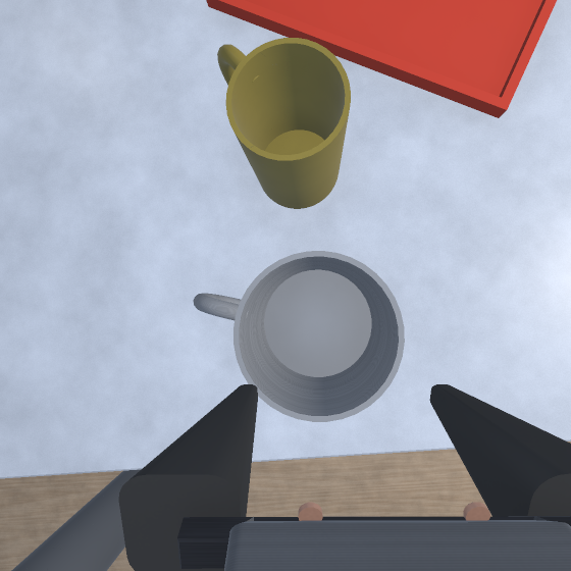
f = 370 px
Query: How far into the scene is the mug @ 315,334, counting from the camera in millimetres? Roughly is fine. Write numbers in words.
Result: Two hundred eighty-four millimetres
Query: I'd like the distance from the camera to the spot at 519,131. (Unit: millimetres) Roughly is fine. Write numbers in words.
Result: Two hundred eighty millimetres
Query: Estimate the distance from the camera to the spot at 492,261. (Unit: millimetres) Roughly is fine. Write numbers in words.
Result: Two hundred seventy-eight millimetres
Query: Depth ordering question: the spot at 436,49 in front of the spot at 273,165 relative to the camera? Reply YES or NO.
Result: NO
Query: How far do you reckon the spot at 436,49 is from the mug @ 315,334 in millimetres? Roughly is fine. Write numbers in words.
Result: Two hundred forty millimetres
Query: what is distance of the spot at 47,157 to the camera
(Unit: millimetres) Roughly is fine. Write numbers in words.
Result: Three hundred thirteen millimetres
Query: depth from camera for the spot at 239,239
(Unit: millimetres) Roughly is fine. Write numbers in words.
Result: Two hundred ninety-six millimetres
